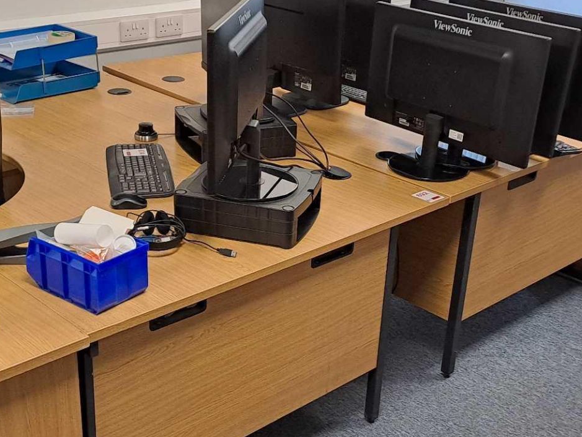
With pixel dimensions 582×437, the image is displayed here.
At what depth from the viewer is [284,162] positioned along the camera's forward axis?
253 cm

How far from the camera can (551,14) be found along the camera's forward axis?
2.56m

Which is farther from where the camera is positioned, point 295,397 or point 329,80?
point 329,80

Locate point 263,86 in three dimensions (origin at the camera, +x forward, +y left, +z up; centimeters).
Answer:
(220, 7, 33)

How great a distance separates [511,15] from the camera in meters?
2.58

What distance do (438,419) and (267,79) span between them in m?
1.21

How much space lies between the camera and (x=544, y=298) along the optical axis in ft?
11.0

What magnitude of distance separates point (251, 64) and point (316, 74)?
749mm

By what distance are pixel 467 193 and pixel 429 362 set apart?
73cm

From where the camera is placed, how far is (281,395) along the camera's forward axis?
218cm

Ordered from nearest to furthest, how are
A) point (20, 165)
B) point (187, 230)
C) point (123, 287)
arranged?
point (123, 287)
point (187, 230)
point (20, 165)

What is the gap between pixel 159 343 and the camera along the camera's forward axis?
182 cm

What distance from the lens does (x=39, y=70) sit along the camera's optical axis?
10.3 feet

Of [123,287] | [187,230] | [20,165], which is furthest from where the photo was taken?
[20,165]

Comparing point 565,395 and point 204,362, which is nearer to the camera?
point 204,362

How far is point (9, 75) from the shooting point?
310 centimetres

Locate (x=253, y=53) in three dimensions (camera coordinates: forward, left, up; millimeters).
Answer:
(2041, 88, 387)

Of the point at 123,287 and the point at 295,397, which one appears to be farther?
the point at 295,397

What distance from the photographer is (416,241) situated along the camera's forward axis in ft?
8.90

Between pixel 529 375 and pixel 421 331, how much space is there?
16.3 inches

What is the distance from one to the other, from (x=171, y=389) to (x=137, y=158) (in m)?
0.76

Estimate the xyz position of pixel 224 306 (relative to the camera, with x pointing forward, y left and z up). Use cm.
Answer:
(192, 15, -20)

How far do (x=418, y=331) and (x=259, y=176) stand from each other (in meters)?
1.22
